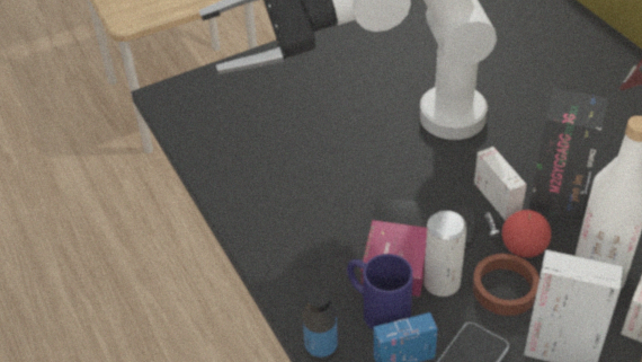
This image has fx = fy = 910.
Can you estimate how far the bottle at [618, 202] is from the can at [444, 253] (metres)? -> About 0.24 m.
Does the camera see the bottle at [618, 202] at a greater distance than the point at [60, 253]? -> no
From this vantage point, how far off is the can at [444, 253] (metres)? -> Somewhere near 1.27 m.
in the picture how much farther away the point at [1, 342] is than the point at [511, 248]
Give it in metres. -> Just about 1.00 m.
What's the camera's distance to the point at [582, 301] (metres)? -> Approximately 1.15 m.
